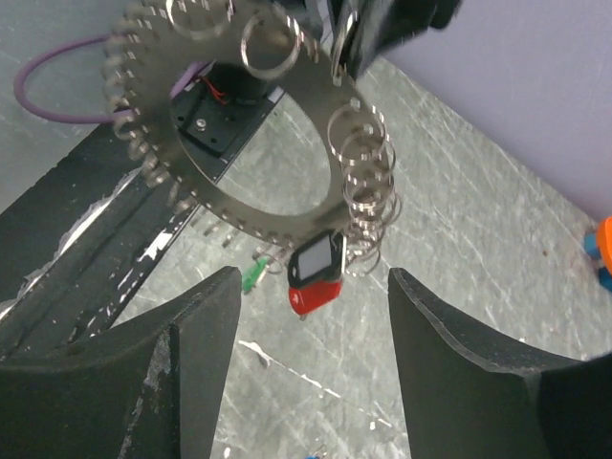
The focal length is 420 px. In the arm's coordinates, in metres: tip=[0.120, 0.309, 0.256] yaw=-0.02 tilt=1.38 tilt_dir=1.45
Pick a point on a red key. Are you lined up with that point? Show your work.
Red key: at (307, 298)
Spot straight below the gripper: (187, 372)
Offset right in the image ≈ 0.024 m
Offset up in the image ≈ 0.012 m
Image right, in the arm's axes = (cos(yaw), sin(yaw)) = (cos(-0.02), sin(-0.02)) = (1.000, -0.020)
Image up, in the arm's axes = (-sin(yaw), cos(yaw)) = (0.020, 1.000)
Move = offset right · image right + offset up · image up = 0.024 · (1.000, -0.020) + 0.012 · (0.020, 1.000) = (0.024, 0.012) m
Target = tip + move = (0.120, 0.309) + (0.024, 0.012) = (0.144, 0.321) m
Distance to move = √(0.024² + 0.012²) = 0.027 m
Lined up (within 0.02 m)? 0.027 ≥ 0.02, so no
